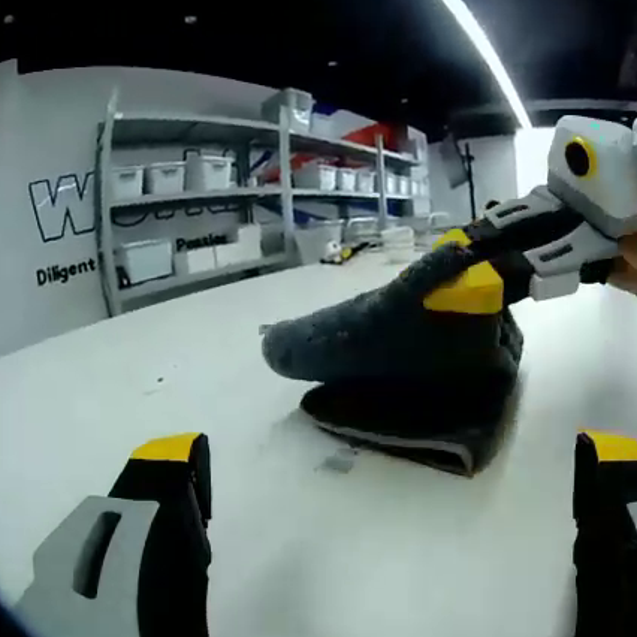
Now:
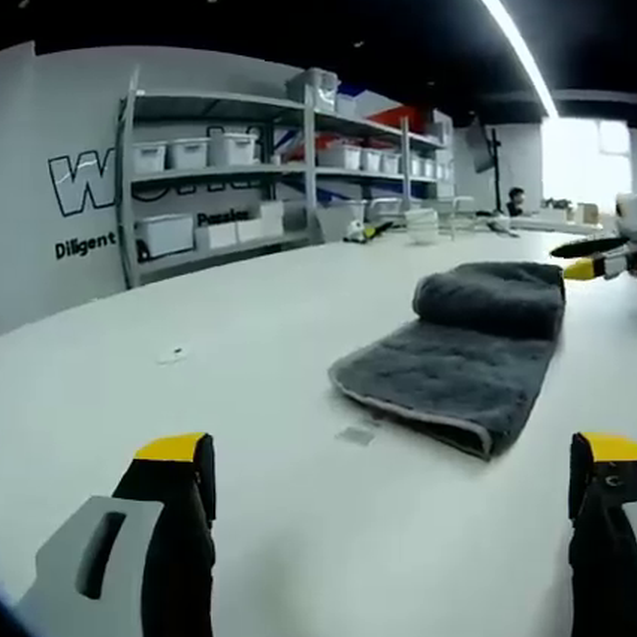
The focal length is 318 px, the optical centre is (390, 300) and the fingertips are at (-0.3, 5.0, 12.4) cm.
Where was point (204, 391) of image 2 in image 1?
[187, 420]
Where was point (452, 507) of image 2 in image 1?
[436, 528]
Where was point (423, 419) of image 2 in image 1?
[402, 444]
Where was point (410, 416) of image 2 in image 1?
[388, 442]
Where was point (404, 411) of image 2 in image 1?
[381, 438]
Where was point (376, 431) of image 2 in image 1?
[354, 459]
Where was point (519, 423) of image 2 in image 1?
[500, 439]
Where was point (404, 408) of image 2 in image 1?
[381, 435]
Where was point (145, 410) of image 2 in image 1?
[132, 439]
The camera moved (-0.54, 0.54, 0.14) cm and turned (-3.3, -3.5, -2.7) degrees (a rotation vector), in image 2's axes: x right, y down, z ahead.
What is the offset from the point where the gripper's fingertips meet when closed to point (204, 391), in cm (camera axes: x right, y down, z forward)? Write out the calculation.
Match in image 1: (187, 420)
Lens distortion: too large to triangulate
Depth by eye ≈ 25.2 cm
Right of the camera ≈ -17.4 cm
Down from the camera ≈ 8.5 cm
Offset = (right, down, depth) - fingertips = (-17.4, 8.5, 25.2) - (-0.3, 5.0, 12.4) = (-17.1, 3.5, 12.8) cm
Is that point where the fingertips would close? no
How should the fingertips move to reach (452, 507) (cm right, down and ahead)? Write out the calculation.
Match in image 1: (436, 528)
Lens distortion: too large to triangulate
Depth by eye ≈ 14.5 cm
Right of the camera ≈ 3.4 cm
Down from the camera ≈ 11.4 cm
Offset = (right, down, depth) - fingertips = (3.4, 11.4, 14.5) - (-0.3, 5.0, 12.4) = (3.7, 6.4, 2.1) cm
Is that point where the fingertips would close? no
